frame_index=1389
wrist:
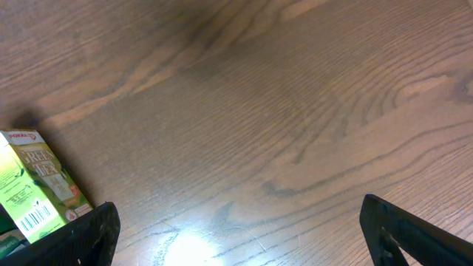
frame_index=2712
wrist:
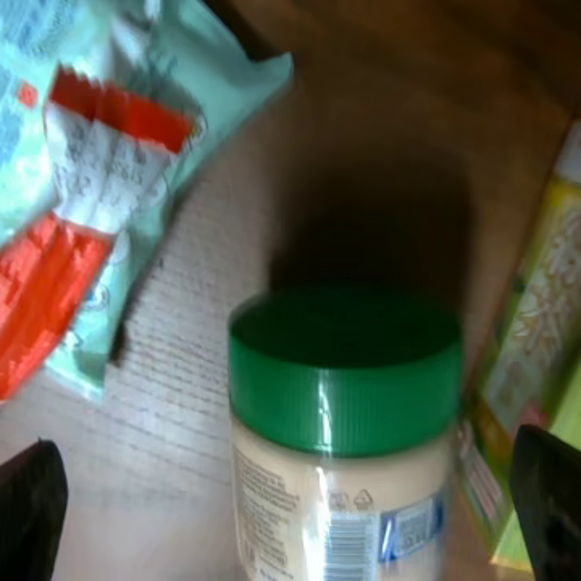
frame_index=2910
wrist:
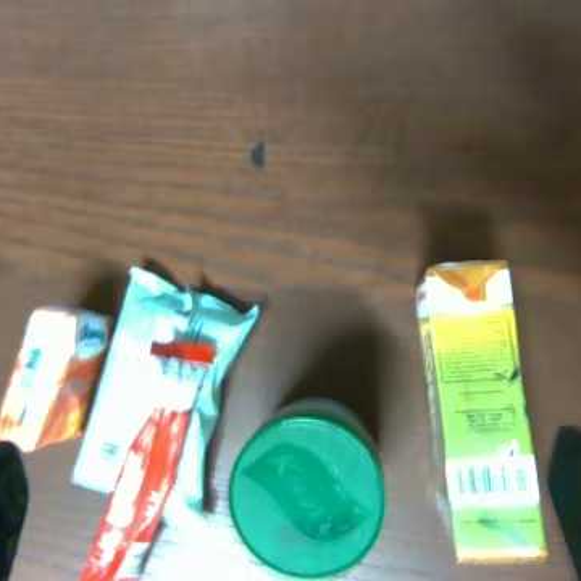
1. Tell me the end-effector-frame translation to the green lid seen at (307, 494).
Looks like 12 millimeters right, 93 millimeters down and 87 millimeters forward.
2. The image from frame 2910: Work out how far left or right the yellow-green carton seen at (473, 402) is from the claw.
Should be 89 millimeters right.
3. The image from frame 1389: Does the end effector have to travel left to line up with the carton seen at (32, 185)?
Yes.
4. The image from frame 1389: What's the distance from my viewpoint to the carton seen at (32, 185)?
Close to 236 millimeters.
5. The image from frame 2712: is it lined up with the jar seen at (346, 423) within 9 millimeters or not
No.
